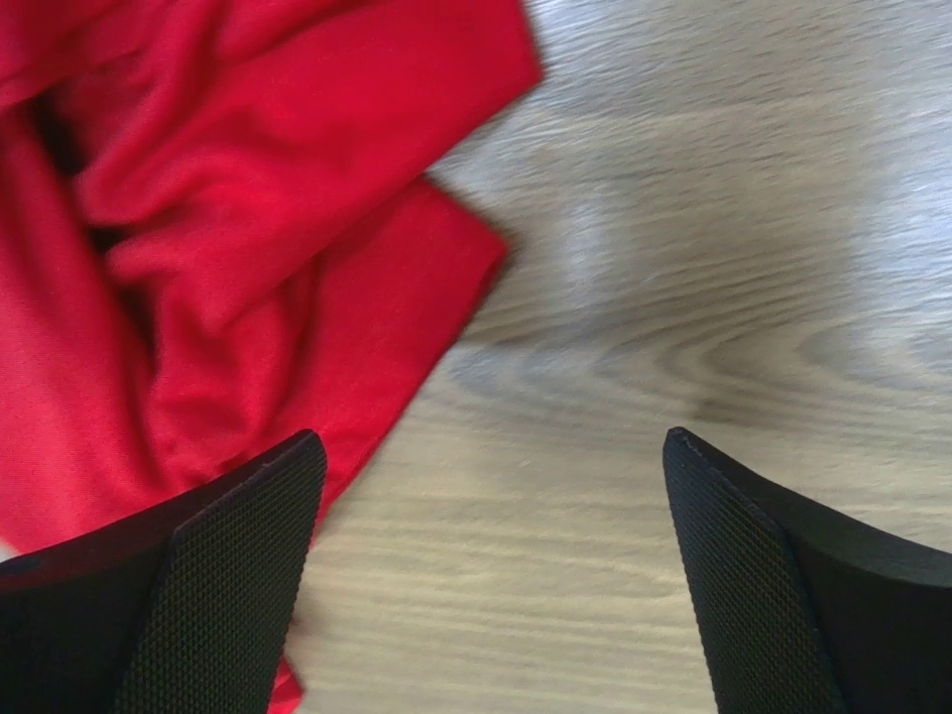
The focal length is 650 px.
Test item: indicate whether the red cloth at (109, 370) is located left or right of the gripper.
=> Left
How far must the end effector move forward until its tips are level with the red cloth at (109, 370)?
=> ~0.031 metres
